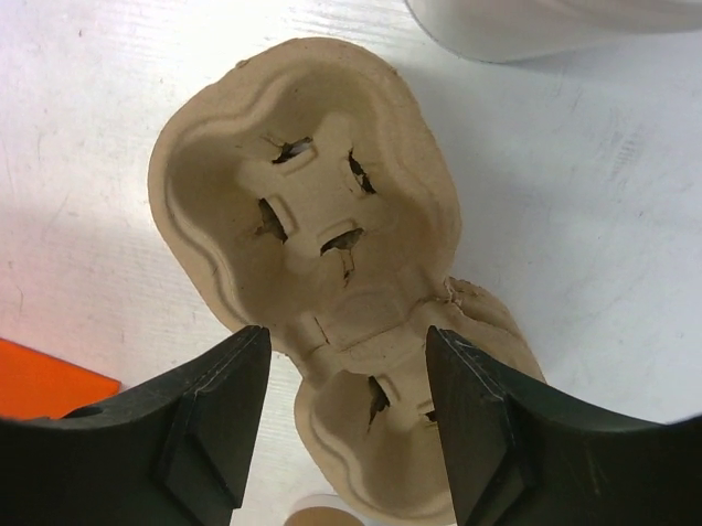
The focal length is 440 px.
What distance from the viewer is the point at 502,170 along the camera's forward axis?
0.218 meters

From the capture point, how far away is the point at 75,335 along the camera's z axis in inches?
10.92

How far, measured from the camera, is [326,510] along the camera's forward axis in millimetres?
303

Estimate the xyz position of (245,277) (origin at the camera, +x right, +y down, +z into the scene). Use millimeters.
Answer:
(-43, 6, 175)

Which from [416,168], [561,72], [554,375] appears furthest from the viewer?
[554,375]

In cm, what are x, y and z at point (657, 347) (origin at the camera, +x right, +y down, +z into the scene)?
(17.7, 4.9, 24.9)

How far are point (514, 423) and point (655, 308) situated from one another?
0.722 ft

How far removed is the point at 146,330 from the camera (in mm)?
271

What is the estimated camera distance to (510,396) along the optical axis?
8.3cm

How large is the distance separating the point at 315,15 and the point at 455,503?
19.9 centimetres

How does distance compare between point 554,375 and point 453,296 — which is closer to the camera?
point 453,296

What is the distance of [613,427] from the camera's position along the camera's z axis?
0.062m

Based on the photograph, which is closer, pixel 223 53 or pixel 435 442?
pixel 223 53

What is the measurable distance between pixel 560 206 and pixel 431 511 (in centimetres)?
16.3

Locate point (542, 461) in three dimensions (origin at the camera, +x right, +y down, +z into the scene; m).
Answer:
(0.027, 0.028, 0.061)

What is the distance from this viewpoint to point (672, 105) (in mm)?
200

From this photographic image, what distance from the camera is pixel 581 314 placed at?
0.245 metres

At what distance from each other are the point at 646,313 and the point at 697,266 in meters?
0.035

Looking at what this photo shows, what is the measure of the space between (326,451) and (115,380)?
177 millimetres

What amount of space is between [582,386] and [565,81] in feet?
0.580

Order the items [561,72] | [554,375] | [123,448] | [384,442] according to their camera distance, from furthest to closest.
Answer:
[554,375]
[384,442]
[561,72]
[123,448]

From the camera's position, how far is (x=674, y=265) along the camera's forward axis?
23.0 centimetres

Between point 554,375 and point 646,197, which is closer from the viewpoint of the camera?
point 646,197
